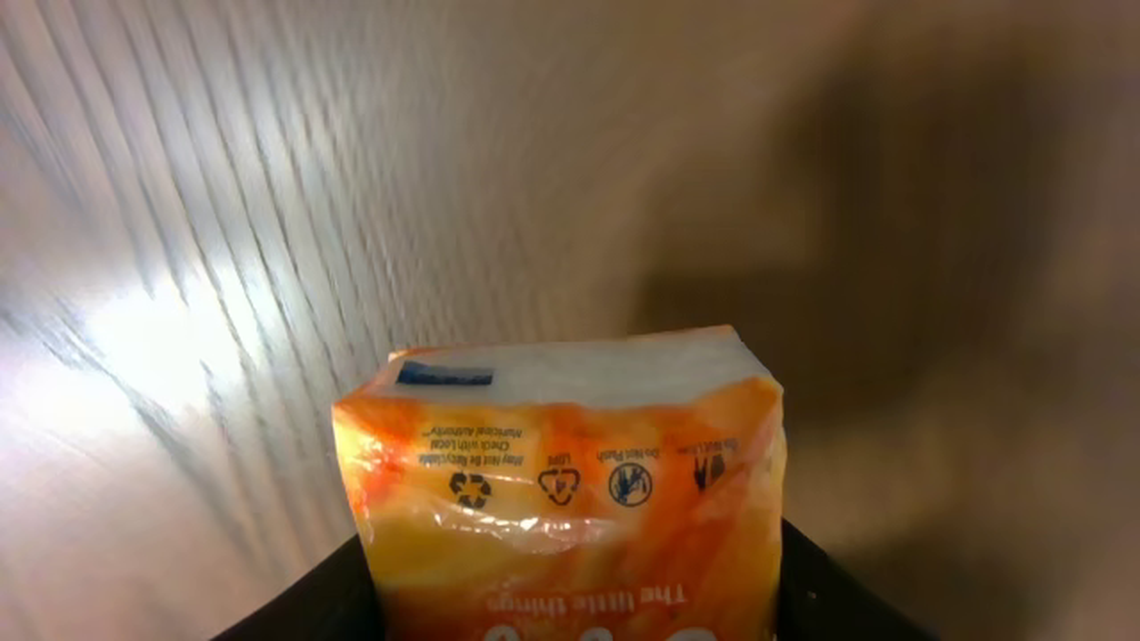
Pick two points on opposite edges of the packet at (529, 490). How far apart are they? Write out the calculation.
Physical size ≈ 5.0 cm
Endpoints: (347, 498), (781, 481)
Size in the image = √((781 − 347)² + (498 − 481)²) = 434 px
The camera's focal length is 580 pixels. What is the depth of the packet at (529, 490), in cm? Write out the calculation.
Depth = focal length × physical size / size in the image = 580 × 5.0 / 434 = 6.7 cm
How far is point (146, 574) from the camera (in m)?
0.164
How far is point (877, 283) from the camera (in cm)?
14.4
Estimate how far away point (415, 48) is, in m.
0.126
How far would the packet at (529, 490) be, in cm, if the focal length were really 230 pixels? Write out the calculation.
Depth = focal length × physical size / size in the image = 230 × 5.0 / 434 = 2.6 cm
